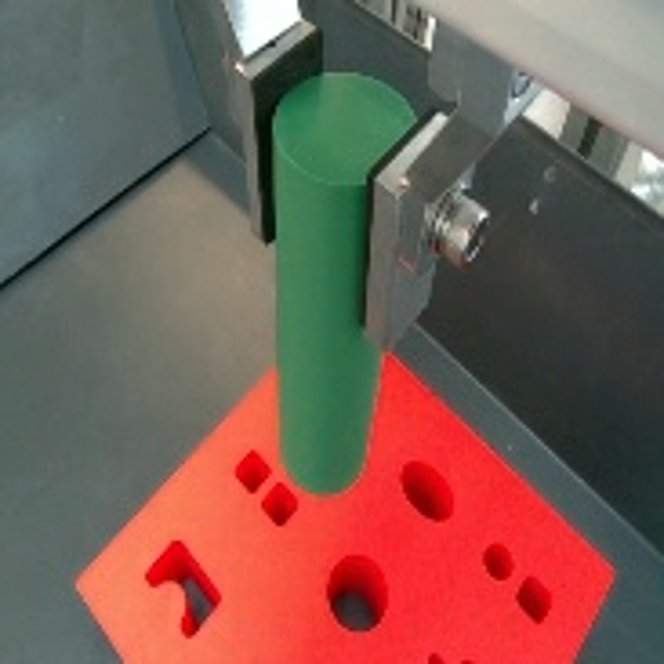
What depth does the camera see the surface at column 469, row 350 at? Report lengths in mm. In this image, the depth of the surface at column 469, row 350 is roughly 451 millimetres.
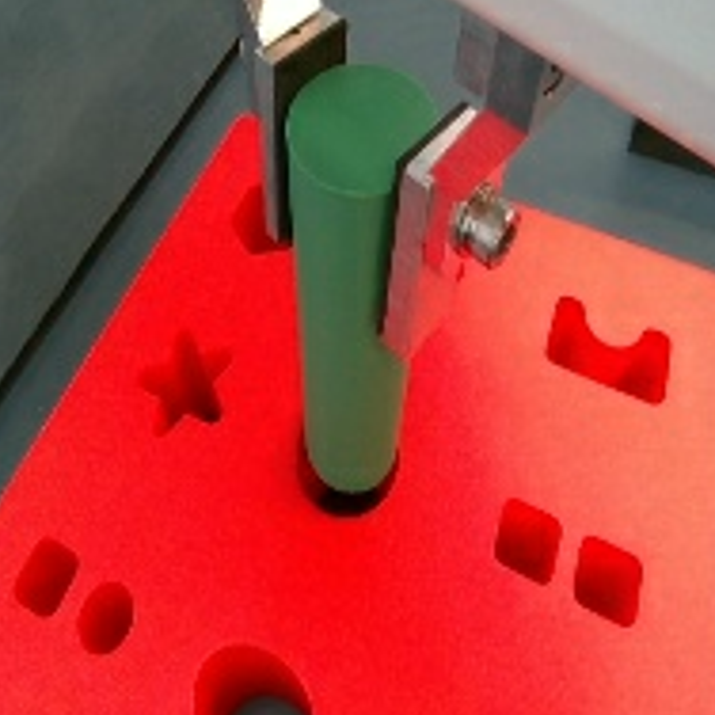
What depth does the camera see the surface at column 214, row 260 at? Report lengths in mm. In this image, the depth of the surface at column 214, row 260 is roughly 247 millimetres.
